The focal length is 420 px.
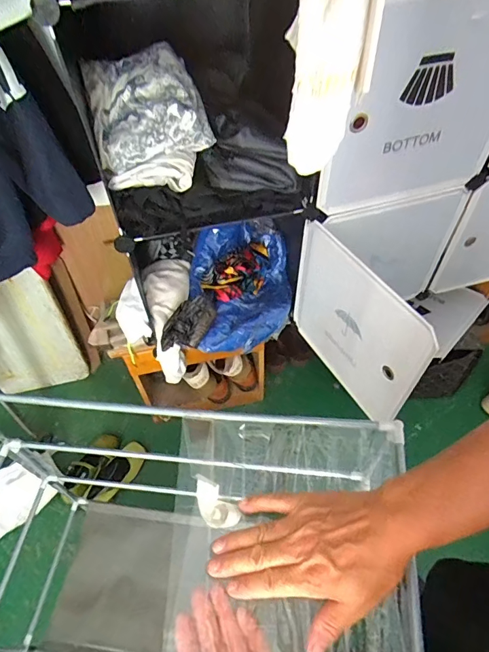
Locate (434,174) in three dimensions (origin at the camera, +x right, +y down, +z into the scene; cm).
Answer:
(37.5, -29.8, 83.0)

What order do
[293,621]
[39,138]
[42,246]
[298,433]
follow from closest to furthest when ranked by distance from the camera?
[293,621]
[298,433]
[39,138]
[42,246]

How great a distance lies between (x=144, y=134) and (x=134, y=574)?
86.9cm

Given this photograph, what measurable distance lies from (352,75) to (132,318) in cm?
81.9

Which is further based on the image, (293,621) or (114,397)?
(114,397)

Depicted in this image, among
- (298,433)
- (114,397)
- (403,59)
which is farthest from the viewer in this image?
(114,397)

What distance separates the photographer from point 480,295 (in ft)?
4.582

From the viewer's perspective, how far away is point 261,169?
2.585 feet

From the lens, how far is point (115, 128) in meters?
0.711

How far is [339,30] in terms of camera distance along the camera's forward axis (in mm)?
306

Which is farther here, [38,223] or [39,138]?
[38,223]

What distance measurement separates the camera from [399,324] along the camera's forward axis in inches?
28.03

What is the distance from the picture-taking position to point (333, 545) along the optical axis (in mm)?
376

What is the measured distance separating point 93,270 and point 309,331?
83.9cm

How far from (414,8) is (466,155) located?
1.107 ft

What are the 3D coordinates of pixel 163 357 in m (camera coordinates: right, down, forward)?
(-0.201, 0.078, 1.044)

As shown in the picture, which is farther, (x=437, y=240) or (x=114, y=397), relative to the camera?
(x=114, y=397)

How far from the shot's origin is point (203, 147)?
775 mm

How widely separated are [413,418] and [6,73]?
1491 millimetres

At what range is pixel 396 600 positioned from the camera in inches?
15.71

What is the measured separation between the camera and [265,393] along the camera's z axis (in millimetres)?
1545

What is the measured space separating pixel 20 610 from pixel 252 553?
1193mm

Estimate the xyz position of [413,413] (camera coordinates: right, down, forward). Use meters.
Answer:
(0.602, 0.311, 1.501)
